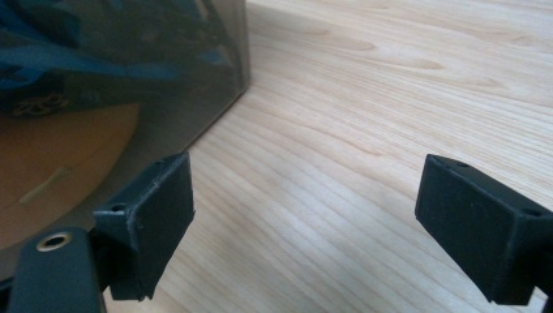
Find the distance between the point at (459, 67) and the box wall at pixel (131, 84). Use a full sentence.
Going straight from the point at (459, 67) to the box wall at pixel (131, 84) covers 8.1 inches.
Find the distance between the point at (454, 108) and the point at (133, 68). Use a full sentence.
Going straight from the point at (454, 108) to the point at (133, 68) covers 7.0 inches.
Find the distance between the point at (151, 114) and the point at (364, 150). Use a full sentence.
Going straight from the point at (151, 114) to the point at (364, 150) covers 4.5 inches.
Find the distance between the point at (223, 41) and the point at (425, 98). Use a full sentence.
Going straight from the point at (223, 41) to the point at (425, 98) covers 5.1 inches.
